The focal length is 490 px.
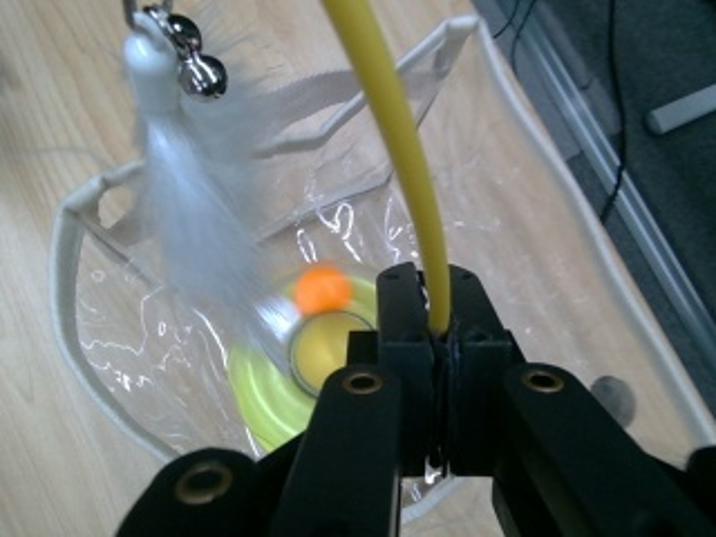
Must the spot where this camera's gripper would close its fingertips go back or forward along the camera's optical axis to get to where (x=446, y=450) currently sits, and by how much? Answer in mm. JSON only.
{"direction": "back", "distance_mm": 30}

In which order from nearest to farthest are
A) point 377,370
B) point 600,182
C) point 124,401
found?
point 377,370, point 124,401, point 600,182

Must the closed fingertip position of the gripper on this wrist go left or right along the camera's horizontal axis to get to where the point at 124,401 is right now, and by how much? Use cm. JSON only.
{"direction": "left", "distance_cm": 18.0}

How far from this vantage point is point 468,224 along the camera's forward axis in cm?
42.7

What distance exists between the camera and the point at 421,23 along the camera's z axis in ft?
1.51

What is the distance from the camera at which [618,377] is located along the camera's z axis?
0.43 metres

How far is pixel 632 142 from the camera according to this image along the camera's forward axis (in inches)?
52.20

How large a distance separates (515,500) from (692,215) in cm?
155.8

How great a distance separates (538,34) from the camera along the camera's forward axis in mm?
1344

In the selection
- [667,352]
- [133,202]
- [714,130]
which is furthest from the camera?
[714,130]

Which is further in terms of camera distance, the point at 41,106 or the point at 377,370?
the point at 41,106

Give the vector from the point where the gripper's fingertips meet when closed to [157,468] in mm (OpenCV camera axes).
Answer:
(-156, 135, 238)

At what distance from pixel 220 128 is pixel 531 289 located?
0.986 feet

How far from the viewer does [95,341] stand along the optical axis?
35.8 centimetres

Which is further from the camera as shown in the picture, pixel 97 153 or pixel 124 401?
pixel 97 153

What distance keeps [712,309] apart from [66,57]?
4.944 ft

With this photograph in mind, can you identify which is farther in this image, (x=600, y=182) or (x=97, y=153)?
(x=600, y=182)

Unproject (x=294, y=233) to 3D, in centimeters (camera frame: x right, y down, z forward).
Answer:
(-5.1, -2.8, 39.7)

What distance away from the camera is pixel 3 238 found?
1.184 ft

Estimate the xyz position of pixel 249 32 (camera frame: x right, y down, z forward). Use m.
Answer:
(-0.093, -0.205, 0.426)

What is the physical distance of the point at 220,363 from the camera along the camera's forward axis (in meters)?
0.37

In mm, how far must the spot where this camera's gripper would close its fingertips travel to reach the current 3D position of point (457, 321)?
27

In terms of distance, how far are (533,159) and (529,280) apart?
0.12m

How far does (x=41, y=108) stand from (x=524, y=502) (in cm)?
44.0

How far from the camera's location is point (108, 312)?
14.28 inches

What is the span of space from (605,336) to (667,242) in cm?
106.2

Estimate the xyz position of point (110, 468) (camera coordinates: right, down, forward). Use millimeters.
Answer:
(-170, 139, 344)
